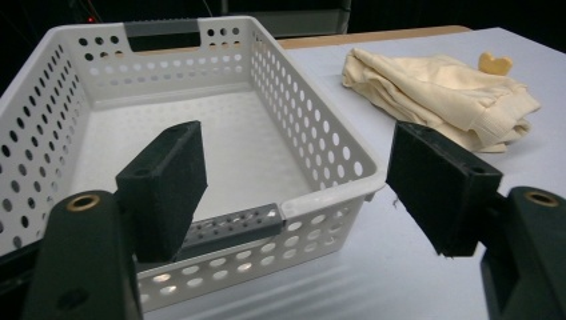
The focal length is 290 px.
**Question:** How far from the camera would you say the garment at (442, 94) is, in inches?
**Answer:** 11.4

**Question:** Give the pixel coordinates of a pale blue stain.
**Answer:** Can't see any pale blue stain.

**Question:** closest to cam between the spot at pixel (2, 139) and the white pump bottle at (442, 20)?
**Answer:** Not visible.

